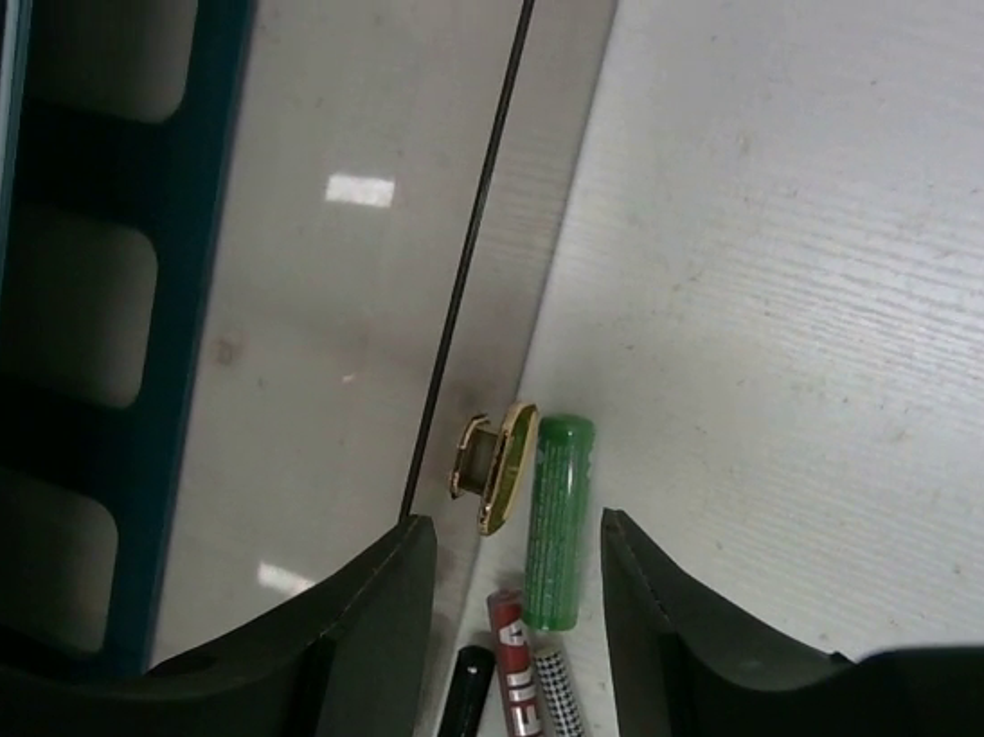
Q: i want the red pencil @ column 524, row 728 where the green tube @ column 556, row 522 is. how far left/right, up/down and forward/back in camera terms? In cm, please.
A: right by 1.1 cm; up by 7.2 cm; back by 1.6 cm
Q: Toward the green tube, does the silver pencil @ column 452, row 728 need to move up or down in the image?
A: up
